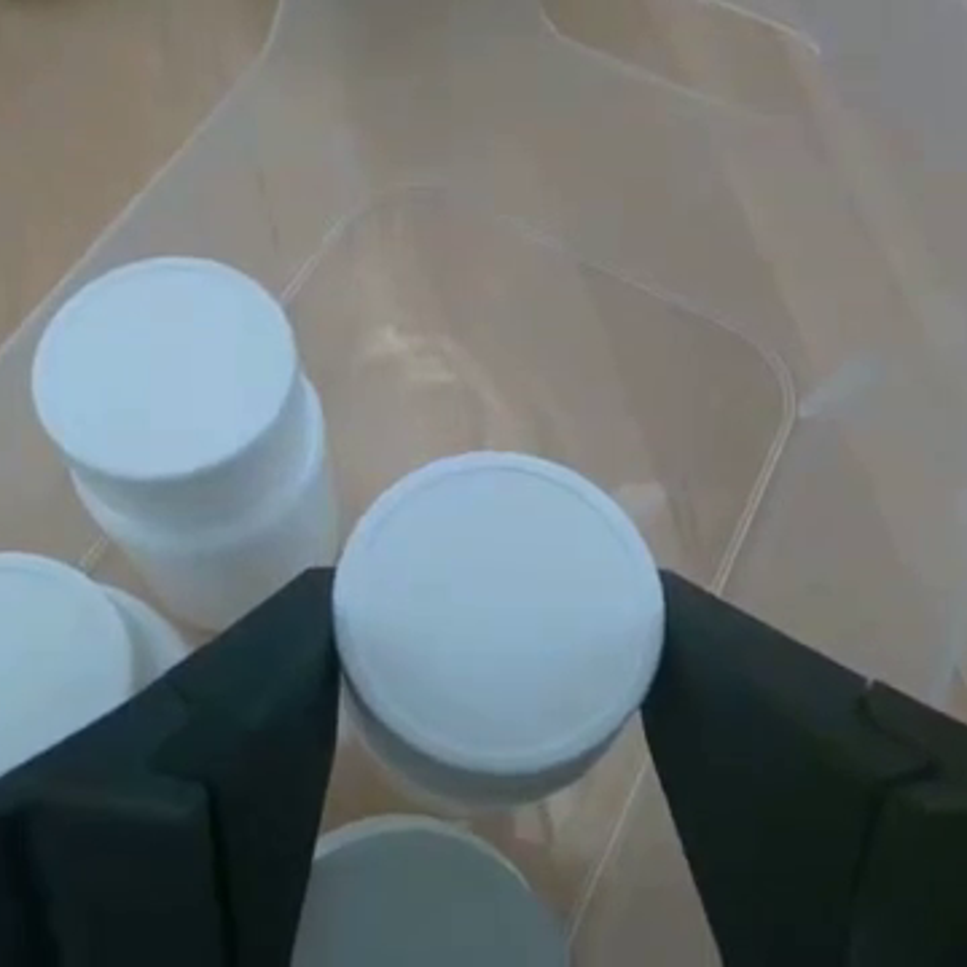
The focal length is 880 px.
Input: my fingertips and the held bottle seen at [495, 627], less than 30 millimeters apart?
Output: yep
